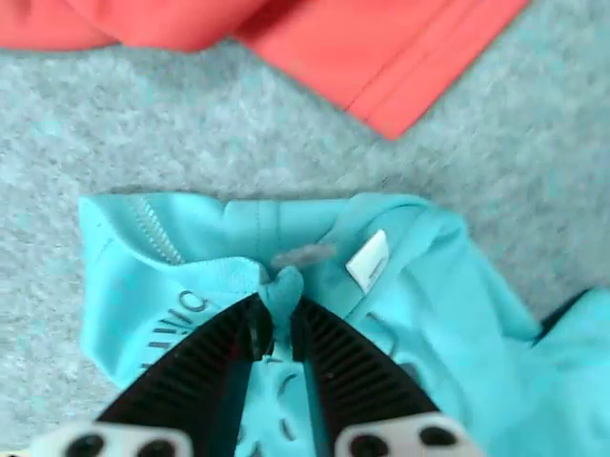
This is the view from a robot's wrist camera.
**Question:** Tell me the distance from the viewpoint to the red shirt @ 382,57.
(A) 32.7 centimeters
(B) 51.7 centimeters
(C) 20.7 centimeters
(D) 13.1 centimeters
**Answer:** (D) 13.1 centimeters

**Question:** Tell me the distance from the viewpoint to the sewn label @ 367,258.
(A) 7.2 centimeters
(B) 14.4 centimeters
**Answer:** (B) 14.4 centimeters

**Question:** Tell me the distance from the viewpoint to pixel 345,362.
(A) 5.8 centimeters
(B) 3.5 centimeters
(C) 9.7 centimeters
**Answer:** (C) 9.7 centimeters

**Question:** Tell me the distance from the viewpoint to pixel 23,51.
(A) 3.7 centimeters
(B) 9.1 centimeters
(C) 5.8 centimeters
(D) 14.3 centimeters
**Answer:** (D) 14.3 centimeters

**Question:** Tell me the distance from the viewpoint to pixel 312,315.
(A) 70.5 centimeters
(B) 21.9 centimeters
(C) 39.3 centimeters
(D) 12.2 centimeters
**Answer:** (D) 12.2 centimeters

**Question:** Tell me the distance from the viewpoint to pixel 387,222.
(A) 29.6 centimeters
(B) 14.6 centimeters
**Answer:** (B) 14.6 centimeters

